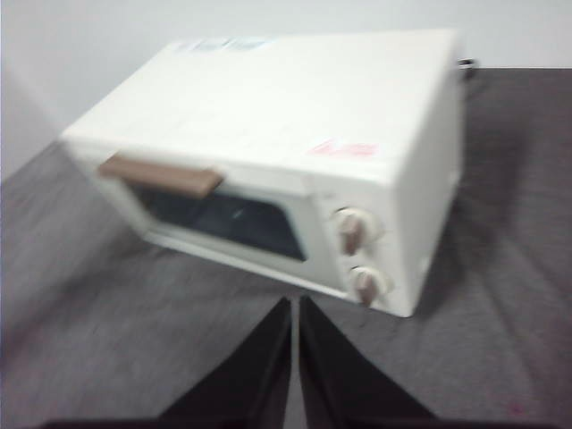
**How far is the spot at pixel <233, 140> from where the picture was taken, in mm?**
Maybe 326 millimeters.

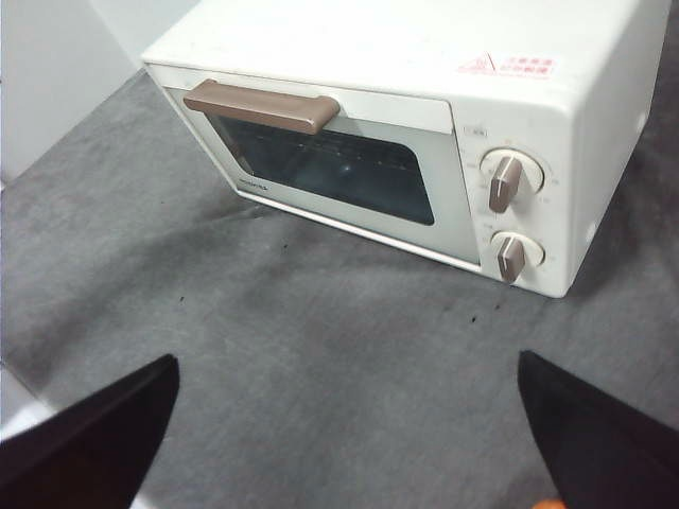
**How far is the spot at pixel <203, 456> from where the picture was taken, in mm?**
Maybe 395 millimeters.

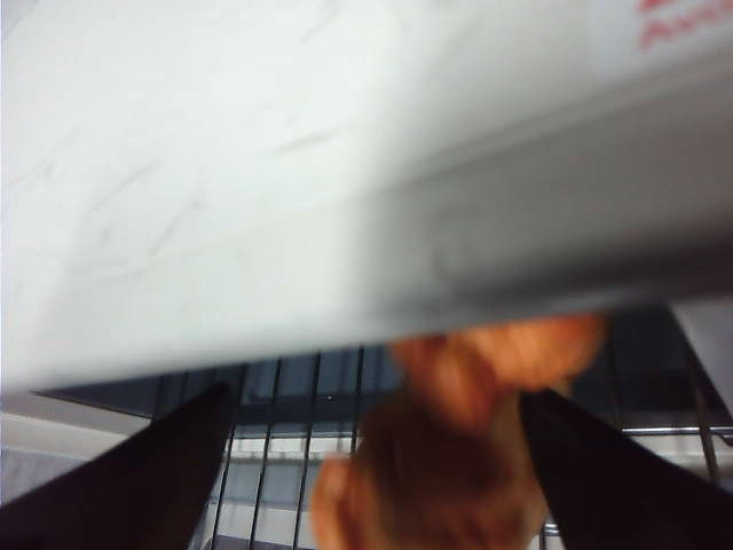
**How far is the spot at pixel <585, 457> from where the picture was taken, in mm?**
Maybe 90 millimeters.

